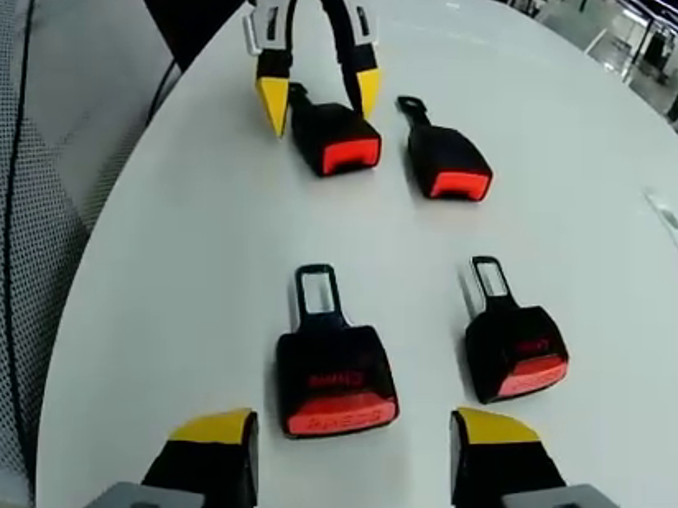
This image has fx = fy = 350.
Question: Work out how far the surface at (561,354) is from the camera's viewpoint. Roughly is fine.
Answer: It's 151 millimetres away.

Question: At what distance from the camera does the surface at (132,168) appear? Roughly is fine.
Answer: I'd say 241 millimetres.

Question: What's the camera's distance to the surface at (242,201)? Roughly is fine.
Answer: That's 229 millimetres.

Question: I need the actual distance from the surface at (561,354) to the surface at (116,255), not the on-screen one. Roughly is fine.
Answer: About 266 millimetres apart.

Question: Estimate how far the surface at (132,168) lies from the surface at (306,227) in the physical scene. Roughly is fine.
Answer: About 158 millimetres.

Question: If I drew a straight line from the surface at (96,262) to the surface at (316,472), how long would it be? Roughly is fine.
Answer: Straight line: 179 millimetres.

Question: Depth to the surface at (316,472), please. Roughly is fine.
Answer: Looks like 130 millimetres.

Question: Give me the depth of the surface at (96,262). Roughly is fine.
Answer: The depth is 183 millimetres.

